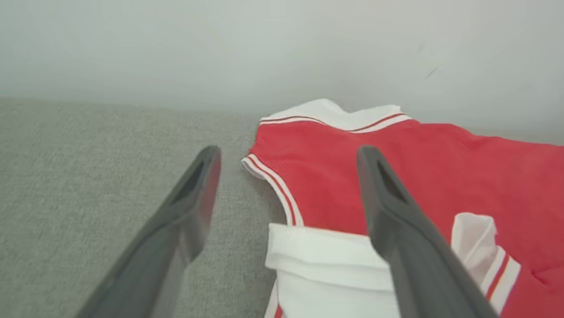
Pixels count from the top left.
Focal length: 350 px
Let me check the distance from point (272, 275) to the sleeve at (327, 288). around 1.3 inches
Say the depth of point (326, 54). around 17.2 inches
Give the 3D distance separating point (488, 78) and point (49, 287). around 22.4 inches
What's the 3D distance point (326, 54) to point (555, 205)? around 11.2 inches
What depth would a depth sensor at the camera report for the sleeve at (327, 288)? around 6.7 inches
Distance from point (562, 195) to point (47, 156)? around 15.4 inches
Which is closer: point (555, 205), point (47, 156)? point (47, 156)
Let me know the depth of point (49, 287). around 6.5 inches
